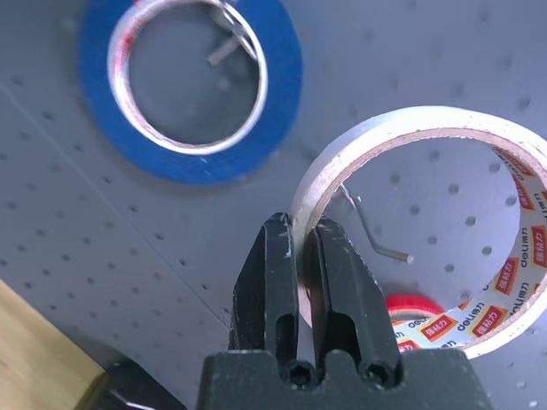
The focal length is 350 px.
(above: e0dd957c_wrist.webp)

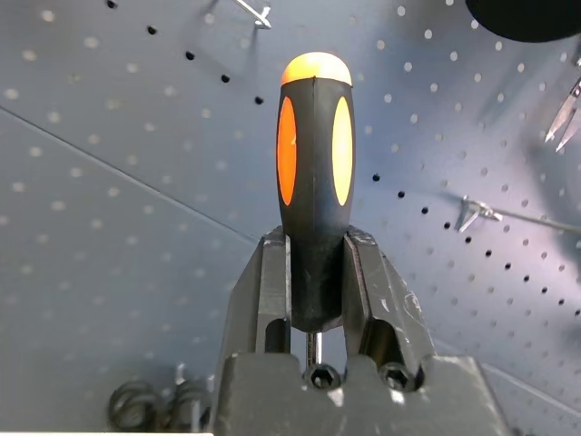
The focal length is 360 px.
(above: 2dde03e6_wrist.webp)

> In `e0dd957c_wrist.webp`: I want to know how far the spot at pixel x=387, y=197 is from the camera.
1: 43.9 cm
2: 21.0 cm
2
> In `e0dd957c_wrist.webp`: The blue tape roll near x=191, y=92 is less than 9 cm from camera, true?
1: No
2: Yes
1
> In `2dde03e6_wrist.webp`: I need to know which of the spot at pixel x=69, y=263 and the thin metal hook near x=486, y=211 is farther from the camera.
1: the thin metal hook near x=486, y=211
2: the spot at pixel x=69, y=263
1
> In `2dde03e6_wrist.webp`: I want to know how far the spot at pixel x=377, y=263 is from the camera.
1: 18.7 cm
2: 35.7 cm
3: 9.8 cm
3
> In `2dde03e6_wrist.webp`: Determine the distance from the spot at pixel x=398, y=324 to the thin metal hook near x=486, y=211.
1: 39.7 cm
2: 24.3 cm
2
